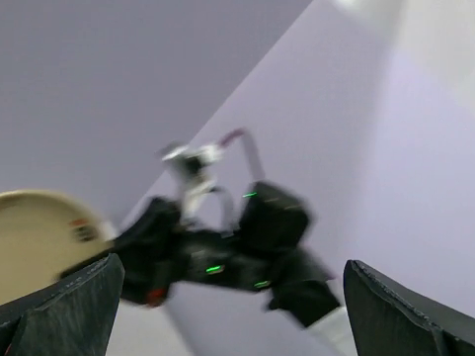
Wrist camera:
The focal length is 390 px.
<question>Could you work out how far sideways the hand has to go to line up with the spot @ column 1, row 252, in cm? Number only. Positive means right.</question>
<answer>-20.1</answer>
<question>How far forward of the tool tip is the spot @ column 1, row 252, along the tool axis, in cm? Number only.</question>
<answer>9.9</answer>
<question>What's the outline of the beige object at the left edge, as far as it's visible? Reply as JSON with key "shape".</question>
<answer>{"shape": "rounded"}</answer>
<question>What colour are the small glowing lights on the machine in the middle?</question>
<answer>Green</answer>
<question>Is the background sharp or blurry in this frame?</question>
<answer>The background is blurry, with the machine in the middle well out of focus.</answer>
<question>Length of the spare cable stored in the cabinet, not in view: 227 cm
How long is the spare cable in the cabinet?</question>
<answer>227 cm</answer>
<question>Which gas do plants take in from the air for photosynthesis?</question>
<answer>Carbon dioxide</answer>
